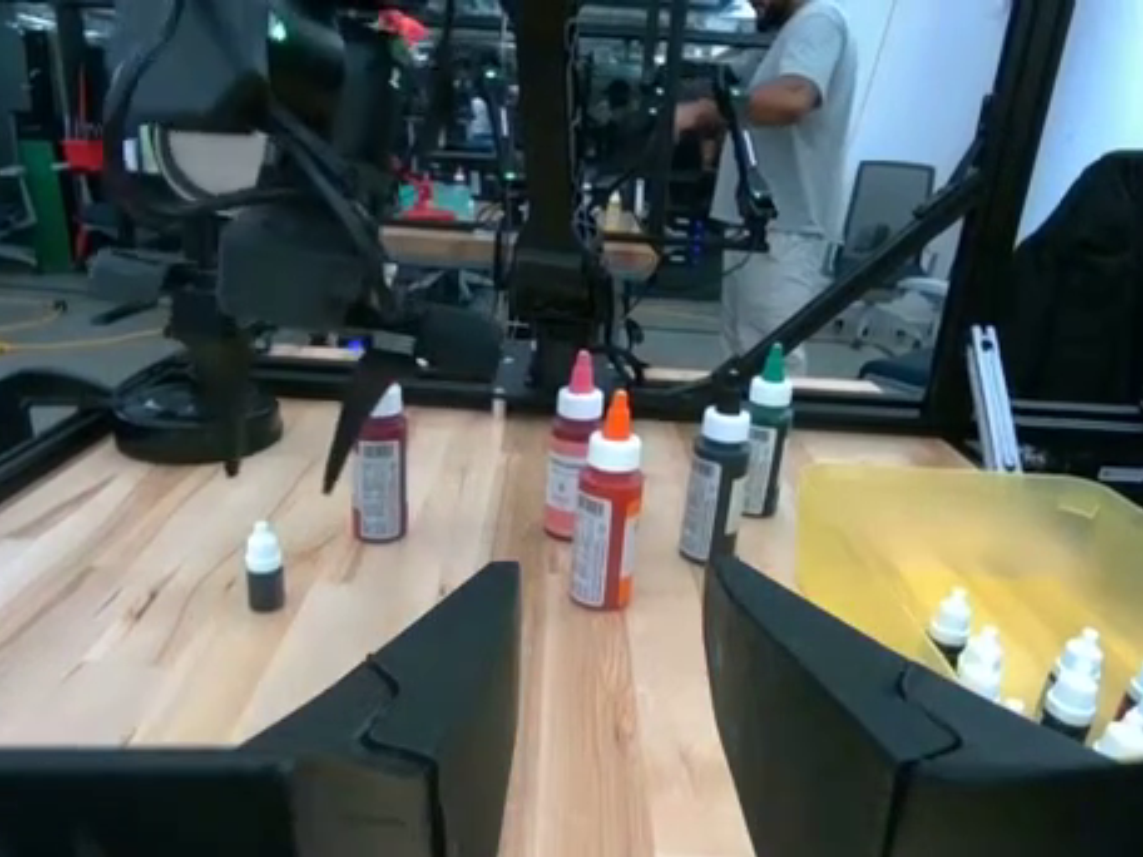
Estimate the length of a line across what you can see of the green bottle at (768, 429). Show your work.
Real span ~ 11.8 cm
Endpoints: (764, 515), (772, 348)
Span in pixels = sqrt((772 - 764)**2 + (515 - 348)**2) = 167 px
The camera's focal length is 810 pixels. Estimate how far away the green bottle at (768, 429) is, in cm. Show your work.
Depth = focal length * real span / span in pixels = 810 * 11.8 / 167 = 57.2 cm
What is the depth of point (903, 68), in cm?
343.8
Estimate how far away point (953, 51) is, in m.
3.336
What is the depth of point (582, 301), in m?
0.662
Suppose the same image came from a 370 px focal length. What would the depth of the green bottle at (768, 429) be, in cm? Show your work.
Depth = focal length * real span / span in pixels = 370 * 11.8 / 167 = 26.1 cm
